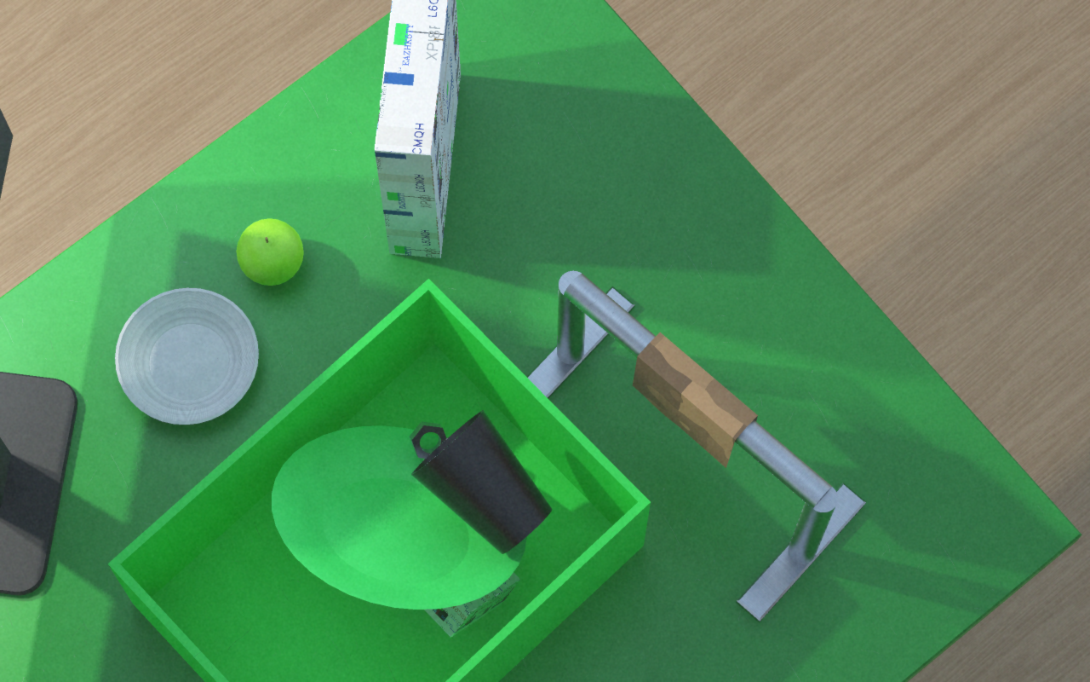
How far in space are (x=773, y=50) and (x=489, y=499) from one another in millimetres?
1505

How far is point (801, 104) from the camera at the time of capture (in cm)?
387.3

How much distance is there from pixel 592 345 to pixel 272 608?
409mm

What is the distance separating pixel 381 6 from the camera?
12.846 feet

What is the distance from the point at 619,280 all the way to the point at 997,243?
1.143 metres

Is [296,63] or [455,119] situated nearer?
[455,119]

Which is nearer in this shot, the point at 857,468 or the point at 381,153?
the point at 381,153

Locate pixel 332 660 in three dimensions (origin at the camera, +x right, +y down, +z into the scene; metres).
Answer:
(-0.205, 0.308, 2.686)

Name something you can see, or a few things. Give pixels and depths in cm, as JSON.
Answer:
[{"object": "cup", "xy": [484, 484], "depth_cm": 254.4}, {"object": "nut", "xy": [422, 430], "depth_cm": 265.9}]

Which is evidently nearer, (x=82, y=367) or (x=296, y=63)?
(x=82, y=367)

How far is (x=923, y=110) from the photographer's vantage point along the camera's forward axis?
387.1 centimetres

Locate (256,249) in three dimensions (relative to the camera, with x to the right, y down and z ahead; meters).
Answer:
(-0.285, -0.091, 2.754)

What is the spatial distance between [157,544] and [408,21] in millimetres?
538

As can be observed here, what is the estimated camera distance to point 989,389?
3.748 m

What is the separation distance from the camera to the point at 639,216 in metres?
2.830

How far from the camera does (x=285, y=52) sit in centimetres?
389.3

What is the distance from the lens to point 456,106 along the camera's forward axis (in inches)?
112.00

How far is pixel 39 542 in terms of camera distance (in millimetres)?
2713
